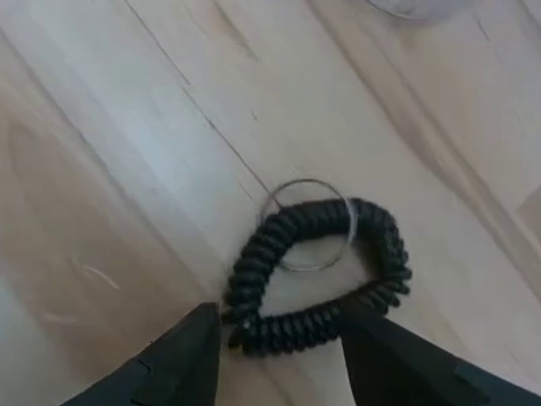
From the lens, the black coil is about 10.9 cm away.
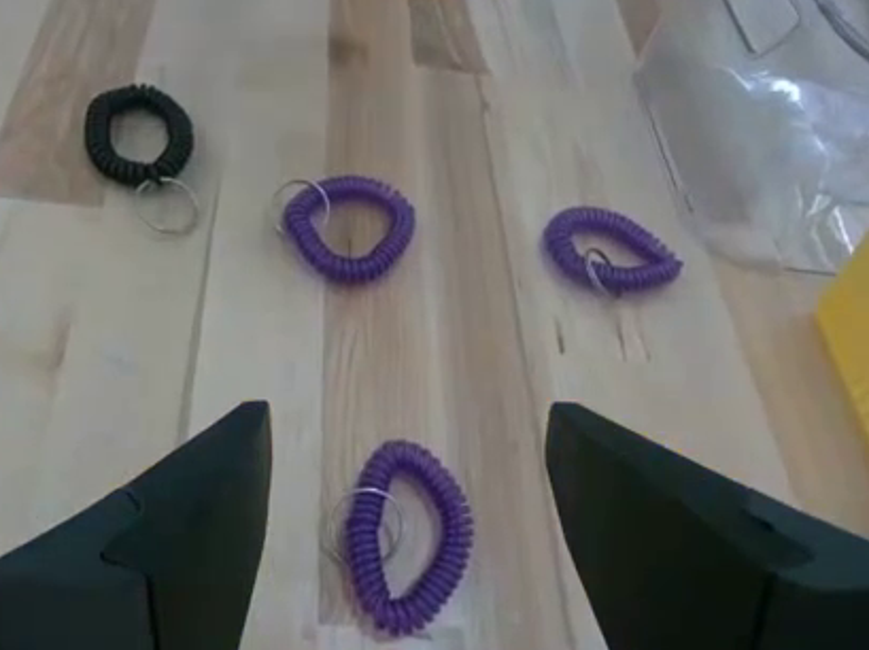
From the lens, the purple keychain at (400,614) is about 19.5 cm away.
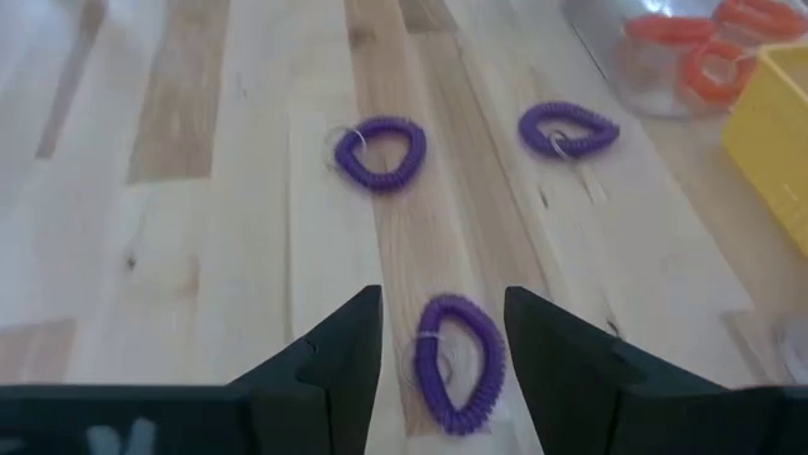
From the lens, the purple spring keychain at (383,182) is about 21.7 cm away.
